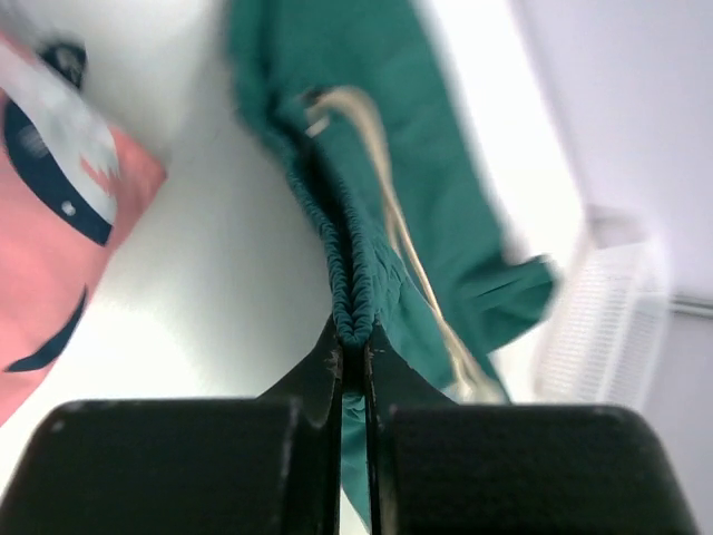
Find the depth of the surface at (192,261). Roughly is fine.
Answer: It's 28 centimeters away.
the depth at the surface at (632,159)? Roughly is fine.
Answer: About 62 centimeters from the camera.
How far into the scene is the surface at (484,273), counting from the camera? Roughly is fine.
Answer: 47 centimeters from the camera.
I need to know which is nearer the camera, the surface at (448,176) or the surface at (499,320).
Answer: The surface at (448,176) is the nearer one.
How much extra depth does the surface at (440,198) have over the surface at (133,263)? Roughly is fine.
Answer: Just about 16 centimeters.
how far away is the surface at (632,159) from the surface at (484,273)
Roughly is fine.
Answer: Around 34 centimeters, point to point.
